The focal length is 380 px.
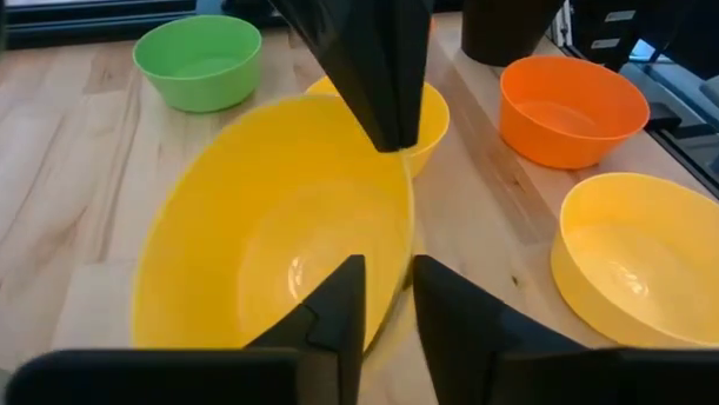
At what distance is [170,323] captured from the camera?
0.139 metres

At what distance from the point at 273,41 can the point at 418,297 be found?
44.4 centimetres

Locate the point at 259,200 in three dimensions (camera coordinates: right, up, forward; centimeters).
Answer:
(-4.5, 0.1, 17.1)

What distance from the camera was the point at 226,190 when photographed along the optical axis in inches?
6.50

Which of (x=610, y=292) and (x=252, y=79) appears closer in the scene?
(x=610, y=292)

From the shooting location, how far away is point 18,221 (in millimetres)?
285

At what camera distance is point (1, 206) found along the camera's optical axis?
11.59 inches

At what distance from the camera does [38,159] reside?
0.329 m

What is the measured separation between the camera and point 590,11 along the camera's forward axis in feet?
1.855

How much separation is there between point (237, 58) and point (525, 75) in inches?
11.62

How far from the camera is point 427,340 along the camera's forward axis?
9.2 centimetres

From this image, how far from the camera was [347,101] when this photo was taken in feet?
0.376

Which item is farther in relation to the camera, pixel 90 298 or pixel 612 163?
pixel 612 163

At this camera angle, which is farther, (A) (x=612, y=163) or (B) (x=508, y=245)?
(A) (x=612, y=163)

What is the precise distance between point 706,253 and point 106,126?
49.4 centimetres

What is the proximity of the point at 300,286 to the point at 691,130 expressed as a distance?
0.424 metres

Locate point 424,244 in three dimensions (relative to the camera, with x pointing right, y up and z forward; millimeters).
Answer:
(47, -31, 280)

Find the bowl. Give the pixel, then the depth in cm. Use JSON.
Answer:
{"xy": [272, 228], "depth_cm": 17.2}
